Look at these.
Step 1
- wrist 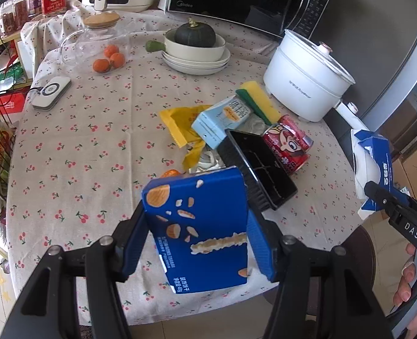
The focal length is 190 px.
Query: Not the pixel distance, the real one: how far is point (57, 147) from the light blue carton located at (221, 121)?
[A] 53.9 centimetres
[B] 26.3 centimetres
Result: [B]
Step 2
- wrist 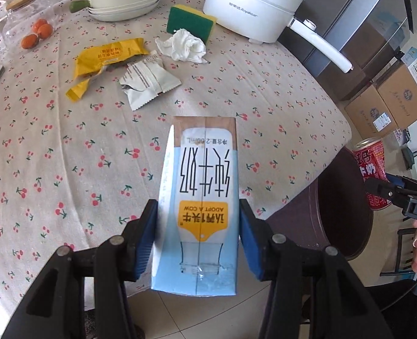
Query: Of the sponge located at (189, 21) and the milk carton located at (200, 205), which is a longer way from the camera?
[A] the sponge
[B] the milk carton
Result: [A]
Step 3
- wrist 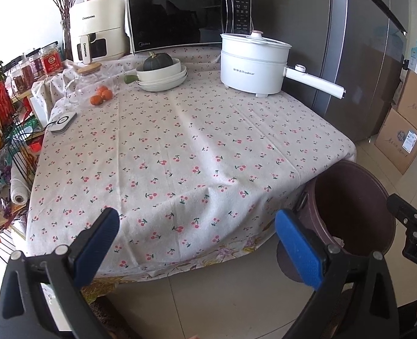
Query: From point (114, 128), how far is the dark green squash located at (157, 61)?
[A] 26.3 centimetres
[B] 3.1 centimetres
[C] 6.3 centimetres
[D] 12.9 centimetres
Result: [A]
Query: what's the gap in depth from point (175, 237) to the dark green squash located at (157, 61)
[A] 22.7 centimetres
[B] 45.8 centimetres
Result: [A]
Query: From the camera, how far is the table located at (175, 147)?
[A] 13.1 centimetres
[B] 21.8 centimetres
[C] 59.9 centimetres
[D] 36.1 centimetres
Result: [D]
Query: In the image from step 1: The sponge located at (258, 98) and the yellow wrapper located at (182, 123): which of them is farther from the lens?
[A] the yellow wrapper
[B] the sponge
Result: [B]
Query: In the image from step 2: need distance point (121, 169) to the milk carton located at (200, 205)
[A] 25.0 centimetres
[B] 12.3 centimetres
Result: [B]
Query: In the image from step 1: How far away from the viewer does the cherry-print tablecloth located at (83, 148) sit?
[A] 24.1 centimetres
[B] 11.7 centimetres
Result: [A]
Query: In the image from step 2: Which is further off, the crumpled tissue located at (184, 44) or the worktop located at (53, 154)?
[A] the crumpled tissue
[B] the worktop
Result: [A]
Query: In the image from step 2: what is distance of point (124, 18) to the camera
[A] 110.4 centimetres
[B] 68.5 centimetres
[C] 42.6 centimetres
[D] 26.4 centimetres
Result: [D]
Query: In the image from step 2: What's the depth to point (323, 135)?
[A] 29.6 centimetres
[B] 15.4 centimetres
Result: [A]
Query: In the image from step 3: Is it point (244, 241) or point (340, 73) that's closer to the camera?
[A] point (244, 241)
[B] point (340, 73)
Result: [A]
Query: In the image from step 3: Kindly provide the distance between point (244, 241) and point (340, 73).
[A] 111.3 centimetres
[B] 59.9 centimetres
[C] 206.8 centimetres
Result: [B]
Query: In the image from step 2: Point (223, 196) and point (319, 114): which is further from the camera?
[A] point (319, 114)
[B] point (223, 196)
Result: [A]
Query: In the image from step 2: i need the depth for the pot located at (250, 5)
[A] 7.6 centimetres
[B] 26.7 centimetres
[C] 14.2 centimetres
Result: [B]
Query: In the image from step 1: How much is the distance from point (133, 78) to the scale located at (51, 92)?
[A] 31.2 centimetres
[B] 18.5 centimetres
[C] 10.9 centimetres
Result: [B]
